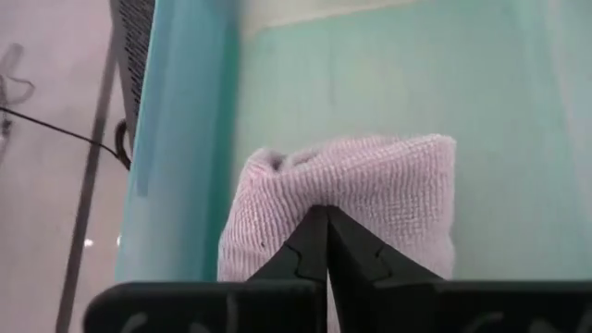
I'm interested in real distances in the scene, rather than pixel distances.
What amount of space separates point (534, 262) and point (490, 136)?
0.057 m

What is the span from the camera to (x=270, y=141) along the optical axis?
0.556 ft

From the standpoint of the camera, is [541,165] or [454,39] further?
[454,39]

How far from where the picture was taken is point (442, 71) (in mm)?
153

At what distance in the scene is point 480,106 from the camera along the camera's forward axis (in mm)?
144

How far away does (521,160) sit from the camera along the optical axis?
5.29 inches

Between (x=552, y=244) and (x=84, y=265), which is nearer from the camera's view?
(x=552, y=244)

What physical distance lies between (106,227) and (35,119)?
0.748 m

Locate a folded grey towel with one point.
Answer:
(370,200)

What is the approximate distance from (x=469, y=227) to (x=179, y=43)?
0.531ft

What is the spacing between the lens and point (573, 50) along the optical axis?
13.9 centimetres

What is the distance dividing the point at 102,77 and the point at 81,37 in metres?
0.319

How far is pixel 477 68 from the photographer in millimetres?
149

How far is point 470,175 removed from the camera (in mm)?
138

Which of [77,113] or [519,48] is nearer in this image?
[519,48]

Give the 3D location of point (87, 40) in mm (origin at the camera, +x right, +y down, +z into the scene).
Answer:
(-1082, -662, 1518)

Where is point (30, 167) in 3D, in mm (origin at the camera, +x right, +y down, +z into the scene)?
(-1281, -6, 1417)

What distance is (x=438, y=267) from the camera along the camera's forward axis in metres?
0.107
